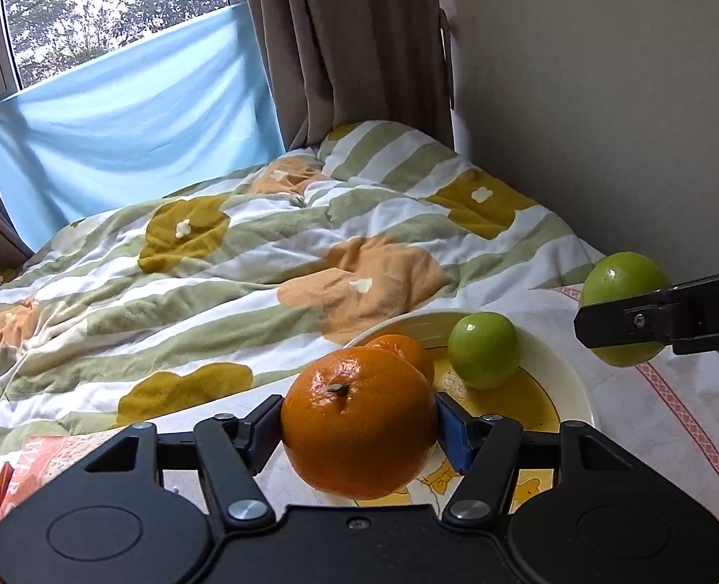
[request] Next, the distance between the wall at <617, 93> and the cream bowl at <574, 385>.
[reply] 0.754 meters.
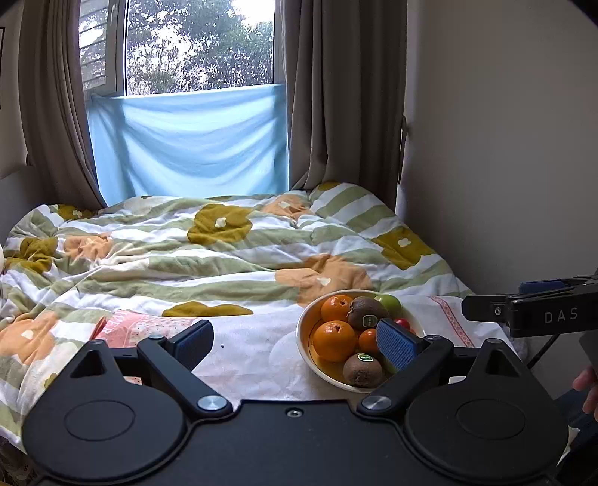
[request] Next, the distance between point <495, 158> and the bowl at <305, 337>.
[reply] 0.928 meters.
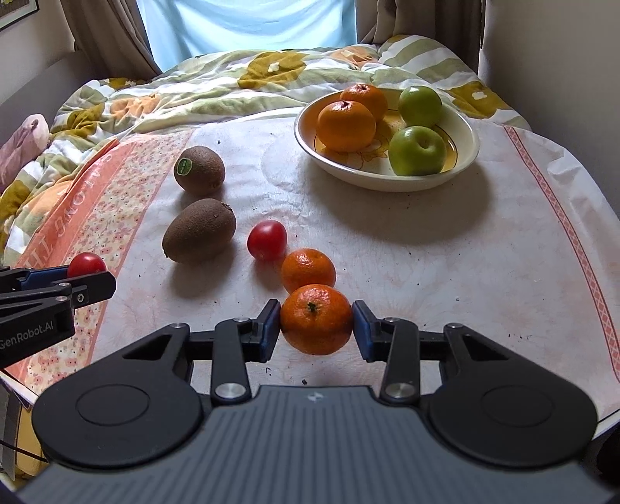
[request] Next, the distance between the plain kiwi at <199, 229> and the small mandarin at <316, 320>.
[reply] 0.138 meters.
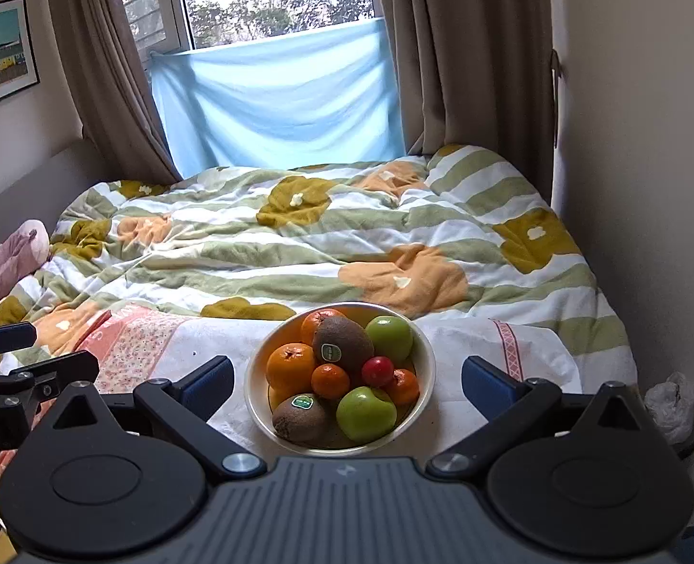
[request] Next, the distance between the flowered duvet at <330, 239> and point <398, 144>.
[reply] 0.791 meters.
